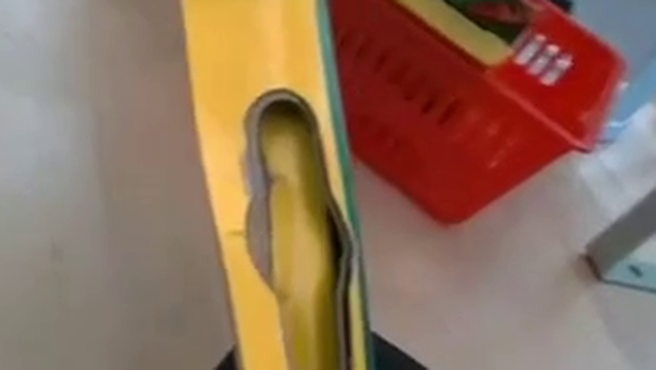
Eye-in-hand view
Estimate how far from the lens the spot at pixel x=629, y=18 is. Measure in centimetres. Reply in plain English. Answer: Approximately 35.9 centimeters.
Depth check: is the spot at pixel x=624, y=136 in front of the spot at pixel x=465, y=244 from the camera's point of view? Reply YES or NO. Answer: NO
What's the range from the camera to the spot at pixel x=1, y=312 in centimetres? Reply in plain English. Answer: It's roughly 14.9 centimeters from the lens.
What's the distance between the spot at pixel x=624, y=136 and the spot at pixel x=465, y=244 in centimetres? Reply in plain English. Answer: Around 20.2 centimeters.
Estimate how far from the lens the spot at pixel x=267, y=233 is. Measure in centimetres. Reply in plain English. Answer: 7.1 centimeters.
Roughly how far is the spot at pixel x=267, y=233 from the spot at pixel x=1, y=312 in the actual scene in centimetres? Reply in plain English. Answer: That's roughly 10.5 centimeters.
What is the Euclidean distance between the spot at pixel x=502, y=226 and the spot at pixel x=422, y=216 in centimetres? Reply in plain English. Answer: Straight line: 4.0 centimeters.
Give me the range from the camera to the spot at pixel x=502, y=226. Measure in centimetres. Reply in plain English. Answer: Depth: 28.2 centimeters.
